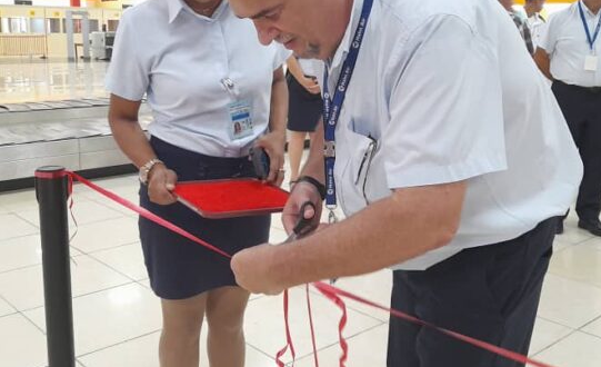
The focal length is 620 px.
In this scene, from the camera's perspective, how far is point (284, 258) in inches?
36.4

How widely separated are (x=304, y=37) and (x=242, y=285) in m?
0.41

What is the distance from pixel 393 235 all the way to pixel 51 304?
1101 millimetres

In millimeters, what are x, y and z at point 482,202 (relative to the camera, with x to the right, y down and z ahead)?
(289, 30, 996)

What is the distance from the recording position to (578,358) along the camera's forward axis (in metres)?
2.52

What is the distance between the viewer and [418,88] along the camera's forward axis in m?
0.81

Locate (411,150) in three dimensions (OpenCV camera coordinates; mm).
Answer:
(146, -43, 819)

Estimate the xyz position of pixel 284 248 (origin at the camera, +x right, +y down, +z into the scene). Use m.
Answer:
(-0.02, 0.10, 0.93)

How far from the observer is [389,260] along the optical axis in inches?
34.2

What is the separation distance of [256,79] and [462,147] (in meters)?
0.91

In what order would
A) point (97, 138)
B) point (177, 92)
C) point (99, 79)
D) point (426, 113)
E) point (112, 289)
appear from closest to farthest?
point (426, 113), point (177, 92), point (112, 289), point (97, 138), point (99, 79)

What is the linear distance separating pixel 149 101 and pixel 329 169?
0.72m

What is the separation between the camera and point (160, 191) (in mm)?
1499

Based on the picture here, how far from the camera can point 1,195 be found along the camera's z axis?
4.89 m

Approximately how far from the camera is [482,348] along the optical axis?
1072mm

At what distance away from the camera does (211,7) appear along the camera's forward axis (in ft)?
5.09

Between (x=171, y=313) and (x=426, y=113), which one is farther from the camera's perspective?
(x=171, y=313)

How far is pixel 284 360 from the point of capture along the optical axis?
8.18 ft

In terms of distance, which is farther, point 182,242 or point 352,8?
point 182,242

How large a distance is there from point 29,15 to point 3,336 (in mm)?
20906

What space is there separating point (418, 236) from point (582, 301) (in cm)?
257

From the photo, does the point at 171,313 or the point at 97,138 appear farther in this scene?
the point at 97,138

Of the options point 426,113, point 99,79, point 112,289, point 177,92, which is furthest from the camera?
point 99,79
